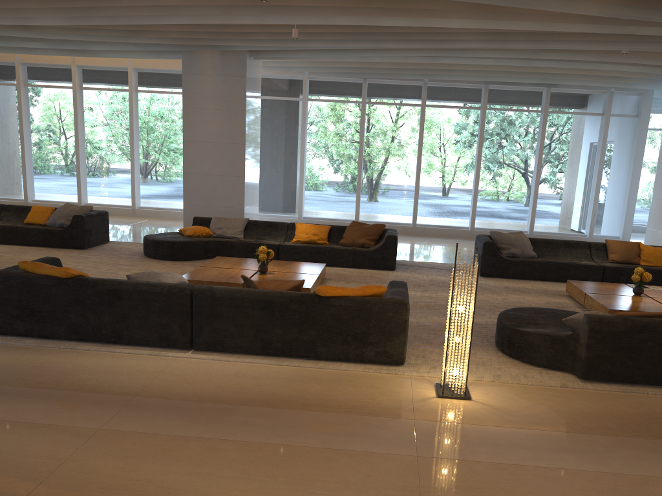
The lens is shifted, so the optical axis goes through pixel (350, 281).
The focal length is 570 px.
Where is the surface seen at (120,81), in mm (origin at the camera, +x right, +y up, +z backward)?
(-5502, 4783, -13697)

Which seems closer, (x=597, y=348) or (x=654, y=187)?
(x=597, y=348)

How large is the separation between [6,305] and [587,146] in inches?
483

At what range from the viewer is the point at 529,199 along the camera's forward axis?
13593 mm

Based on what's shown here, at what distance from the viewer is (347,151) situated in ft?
44.8

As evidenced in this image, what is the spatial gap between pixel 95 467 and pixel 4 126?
13.9 meters

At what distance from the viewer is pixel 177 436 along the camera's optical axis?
357cm

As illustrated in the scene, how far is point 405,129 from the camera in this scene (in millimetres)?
13461

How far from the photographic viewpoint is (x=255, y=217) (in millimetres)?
12386

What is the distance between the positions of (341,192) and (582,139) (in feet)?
18.7

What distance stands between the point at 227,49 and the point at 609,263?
24.7 ft

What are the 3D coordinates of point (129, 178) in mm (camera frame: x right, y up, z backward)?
(-5471, 2537, -14177)

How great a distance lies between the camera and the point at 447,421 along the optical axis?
400 centimetres

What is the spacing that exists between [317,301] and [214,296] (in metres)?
0.89

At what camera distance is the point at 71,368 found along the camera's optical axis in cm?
455

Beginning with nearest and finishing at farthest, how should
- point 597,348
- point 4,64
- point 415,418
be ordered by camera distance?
point 415,418 < point 597,348 < point 4,64

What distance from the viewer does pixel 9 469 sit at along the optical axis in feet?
10.3

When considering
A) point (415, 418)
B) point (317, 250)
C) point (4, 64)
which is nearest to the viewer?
point (415, 418)

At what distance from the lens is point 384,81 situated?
43.3ft

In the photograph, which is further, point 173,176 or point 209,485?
point 173,176

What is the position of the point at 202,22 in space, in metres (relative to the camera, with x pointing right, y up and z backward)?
(-2.13, 3.70, -8.20)

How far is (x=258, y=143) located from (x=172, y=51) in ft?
7.92
